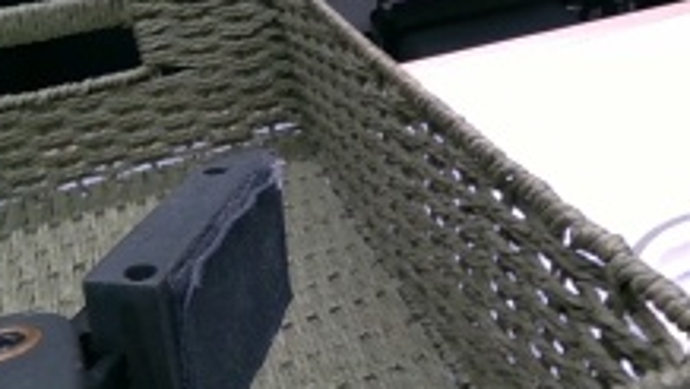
<question>What is the distance between the camera and the point at 112,371?</question>
<answer>3.0 in</answer>
<question>Which is farther out, the point at 625,105 or the point at 109,311?</question>
<answer>the point at 625,105</answer>
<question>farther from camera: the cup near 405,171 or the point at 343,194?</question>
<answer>I can't spot any cup.</answer>
